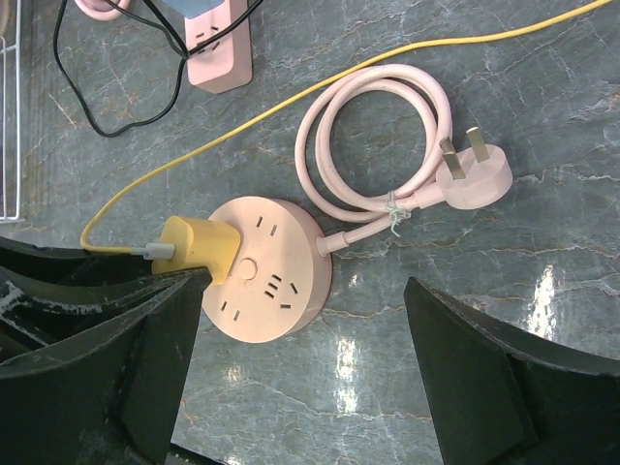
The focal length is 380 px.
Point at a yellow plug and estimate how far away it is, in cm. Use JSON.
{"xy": [205, 242], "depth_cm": 23.1}
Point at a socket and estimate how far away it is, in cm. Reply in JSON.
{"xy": [274, 291], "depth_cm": 24.8}
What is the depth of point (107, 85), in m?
0.375
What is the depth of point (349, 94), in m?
0.246
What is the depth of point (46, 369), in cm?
6.6
